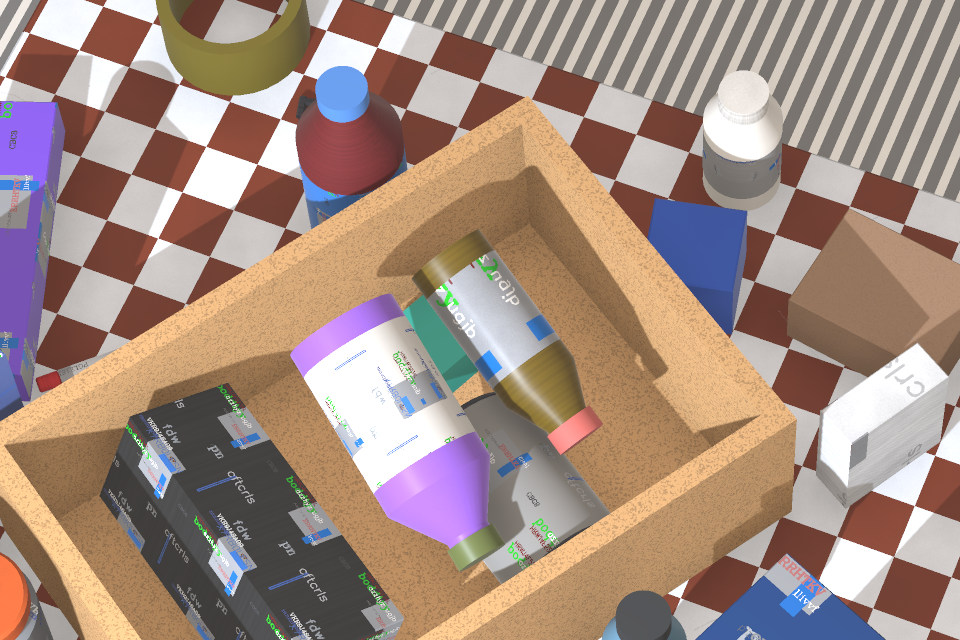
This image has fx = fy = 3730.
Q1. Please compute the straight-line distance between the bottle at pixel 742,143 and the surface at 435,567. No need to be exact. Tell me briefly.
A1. Roughly 1 ft.

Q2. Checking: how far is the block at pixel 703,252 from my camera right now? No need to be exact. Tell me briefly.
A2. Maybe 7 ft.

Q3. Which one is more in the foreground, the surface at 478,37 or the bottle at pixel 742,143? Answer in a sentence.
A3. The bottle at pixel 742,143 is closer.

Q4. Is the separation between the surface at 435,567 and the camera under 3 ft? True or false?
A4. False

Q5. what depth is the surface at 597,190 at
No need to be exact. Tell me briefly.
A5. Roughly 7 ft.

